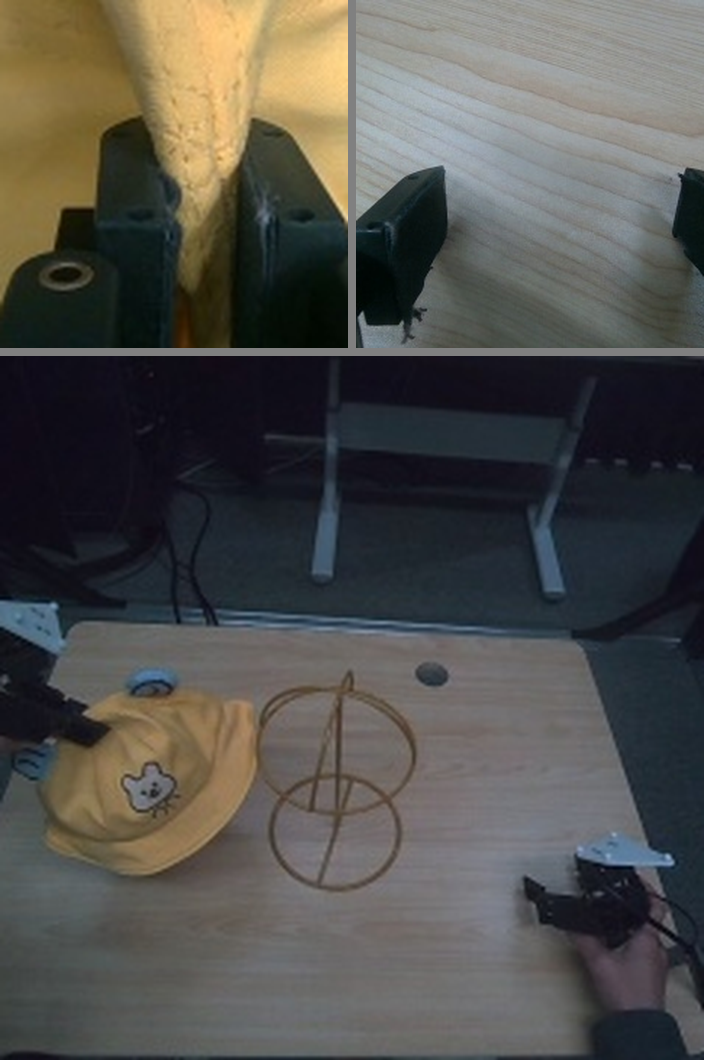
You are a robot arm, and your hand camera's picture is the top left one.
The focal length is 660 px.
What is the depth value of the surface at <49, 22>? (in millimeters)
It's about 130 mm away.
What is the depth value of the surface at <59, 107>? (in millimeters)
It's about 135 mm away.
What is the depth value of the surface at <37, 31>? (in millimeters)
It's about 132 mm away.
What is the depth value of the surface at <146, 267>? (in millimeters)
It's about 81 mm away.
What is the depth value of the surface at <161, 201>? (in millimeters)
It's about 86 mm away.
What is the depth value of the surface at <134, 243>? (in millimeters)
It's about 80 mm away.
